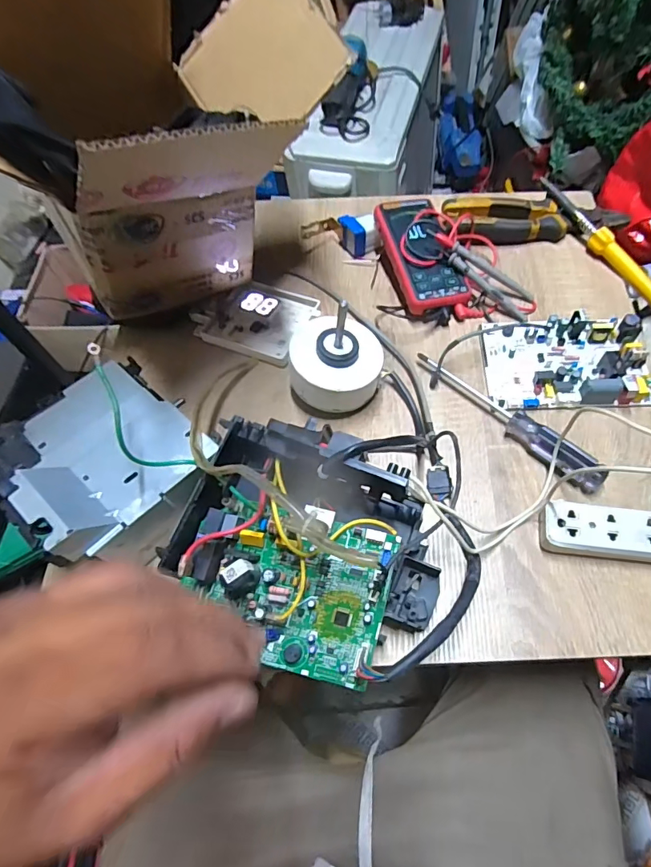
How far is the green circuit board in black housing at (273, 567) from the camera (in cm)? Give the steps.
Edge pixels: (222, 438), (437, 576)
True size across the line of sight ≈ 19.2 cm
Size in pixels = √((437 − 222)² + (576 − 438)²) = 255 px
Focal length ≈ 460 px
Depth = focal length × true size ÷ size in pixels = 460 × 19.2 ÷ 255 = 34.6 cm
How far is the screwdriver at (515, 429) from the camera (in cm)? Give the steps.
Edge pixels: (417, 354), (602, 485)
True size across the line of sight ≈ 22.6 cm
Size in pixels = √((602 − 417)² + (485 − 354)²) = 227 px
Depth = focal length × true size ÷ size in pixels = 460 × 22.6 ÷ 227 = 45.8 cm
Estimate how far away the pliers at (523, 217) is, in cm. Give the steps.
Edge pixels: (441, 211), (627, 221)
True size across the line of sight ≈ 23.5 cm
Size in pixels = √((627 − 441)² + (221 − 211)²) = 186 px
Depth = focal length × true size ÷ size in pixels = 460 × 23.5 ÷ 186 = 58.1 cm
